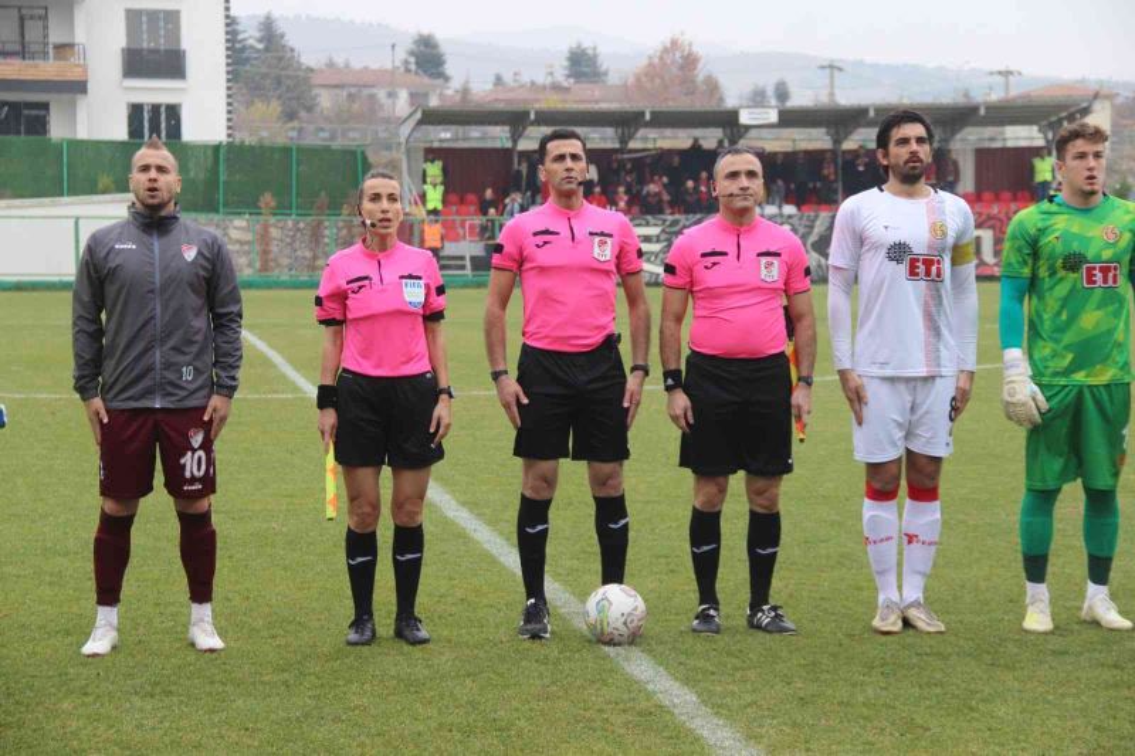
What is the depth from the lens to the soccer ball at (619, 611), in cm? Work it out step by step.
Opposite edges: (584, 615), (647, 614)
True size parallel to the image plane ≈ 25.0 cm
Size in pixels = √((647 - 584)² + (615 - 614)²) = 63 px
Focal length ≈ 1580 px
Depth = focal length · true size / size in pixels = 1580 · 25.0 / 63 = 627.0 cm
